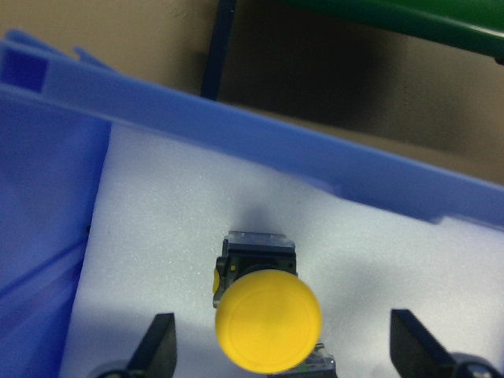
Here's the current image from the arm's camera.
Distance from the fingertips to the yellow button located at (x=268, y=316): 3.6 cm.
